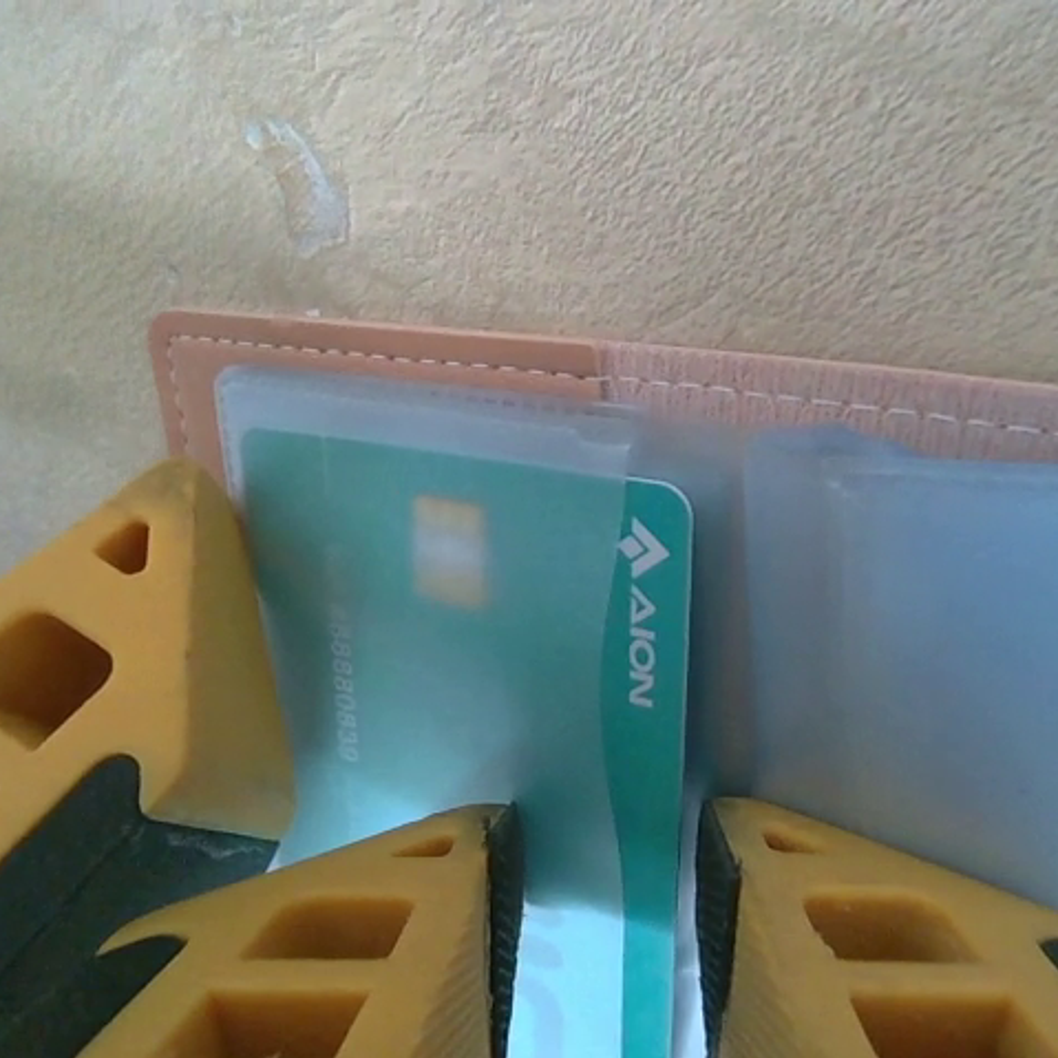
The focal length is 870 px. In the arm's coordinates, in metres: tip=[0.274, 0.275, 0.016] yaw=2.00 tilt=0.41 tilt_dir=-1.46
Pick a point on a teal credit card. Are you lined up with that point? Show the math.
Teal credit card: at (646, 641)
Where the gripper would land: (613, 838)
Offset right in the picture ≈ 0.006 m
Offset up in the picture ≈ 0.027 m
Picture right, in the arm's axes = (cos(yaw), sin(yaw)) = (cos(2.00), sin(2.00)) = (-0.416, 0.909)
Picture up, in the arm's axes = (-sin(yaw), cos(yaw)) = (-0.909, -0.416)
Move = offset right × picture right + offset up × picture up = 0.006 × (-0.416, 0.909) + 0.027 × (-0.909, -0.416) = (-0.027, -0.006) m
Goal = tip + move = (0.274, 0.275) + (-0.027, -0.006) = (0.247, 0.269) m
Length of the move = √((-0.027)² + (-0.006)²) = 0.028 m
Lined up (within 0.02 m)? 0.028 ≥ 0.02, so no
